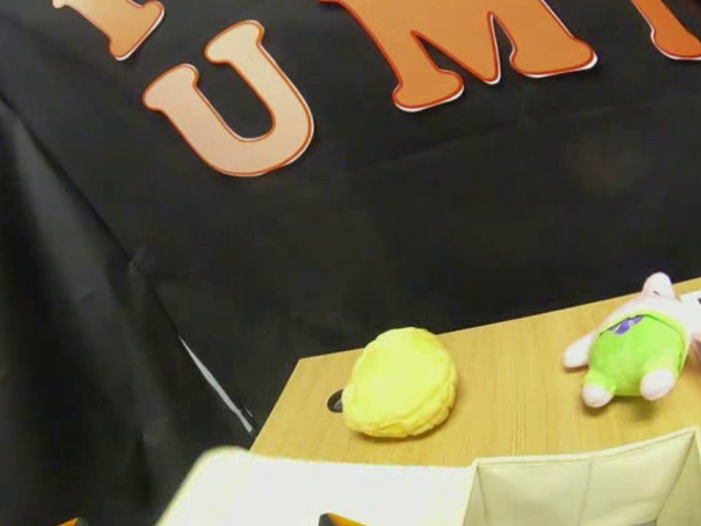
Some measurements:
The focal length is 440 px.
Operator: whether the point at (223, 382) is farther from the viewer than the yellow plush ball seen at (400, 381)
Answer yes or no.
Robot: Yes
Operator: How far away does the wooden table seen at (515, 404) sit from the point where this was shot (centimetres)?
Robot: 55.0
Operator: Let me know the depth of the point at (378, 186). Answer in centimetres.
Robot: 76.9
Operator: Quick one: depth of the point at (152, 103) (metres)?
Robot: 0.774
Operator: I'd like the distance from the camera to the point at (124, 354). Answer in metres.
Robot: 0.879
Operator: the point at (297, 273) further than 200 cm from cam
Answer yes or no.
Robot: No
